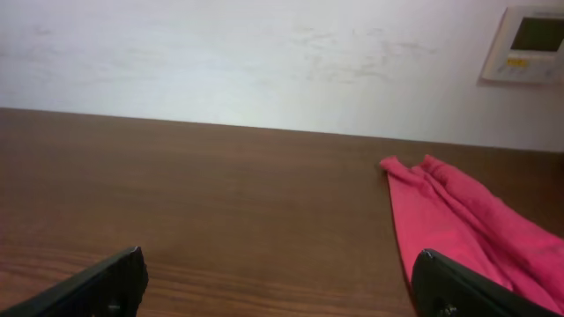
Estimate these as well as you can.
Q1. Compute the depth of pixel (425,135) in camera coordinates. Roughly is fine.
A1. approximately 61 cm

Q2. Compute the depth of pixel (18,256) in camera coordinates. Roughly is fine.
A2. approximately 30 cm

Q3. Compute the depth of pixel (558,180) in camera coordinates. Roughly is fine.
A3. approximately 49 cm

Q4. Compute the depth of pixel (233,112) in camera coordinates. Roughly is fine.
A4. approximately 62 cm

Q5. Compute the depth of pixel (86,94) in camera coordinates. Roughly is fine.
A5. approximately 62 cm

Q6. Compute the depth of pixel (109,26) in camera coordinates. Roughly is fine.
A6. approximately 55 cm

